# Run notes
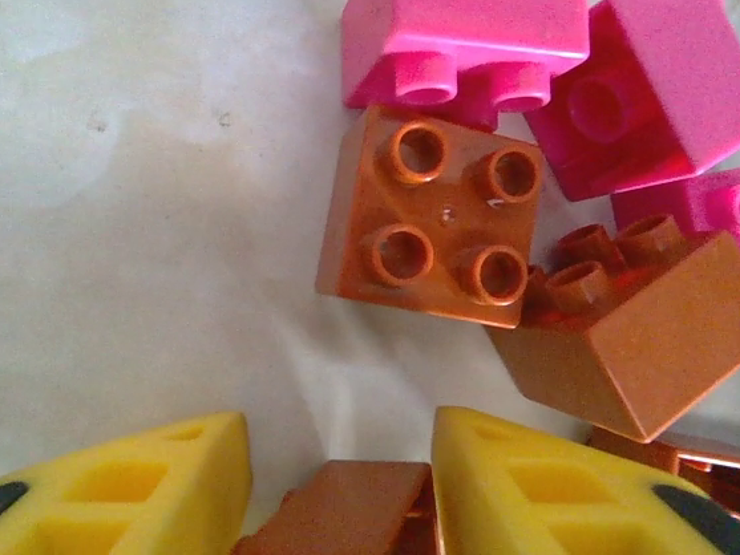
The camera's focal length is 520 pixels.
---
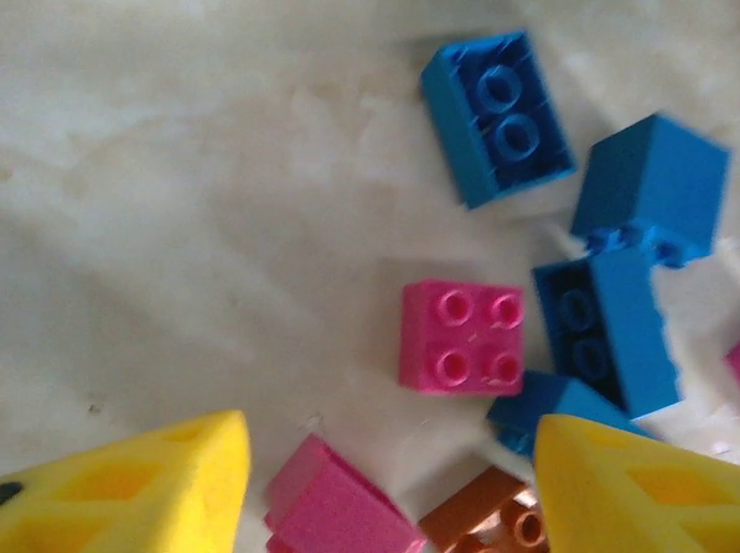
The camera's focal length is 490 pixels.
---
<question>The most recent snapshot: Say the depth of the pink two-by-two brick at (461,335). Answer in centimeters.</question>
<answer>13.6 centimeters</answer>
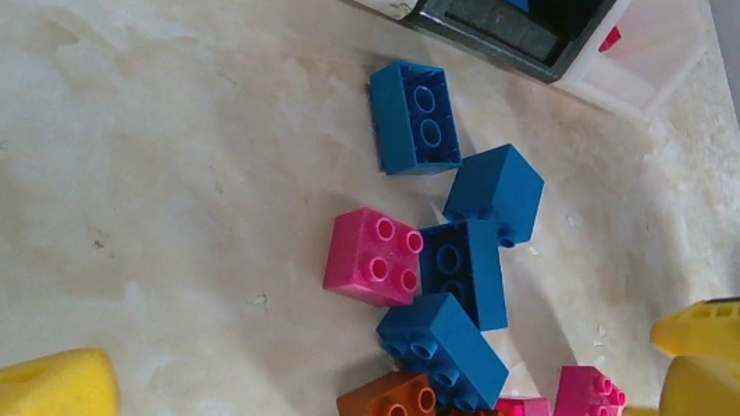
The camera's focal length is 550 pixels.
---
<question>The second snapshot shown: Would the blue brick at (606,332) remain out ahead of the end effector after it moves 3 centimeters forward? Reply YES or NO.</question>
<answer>YES</answer>
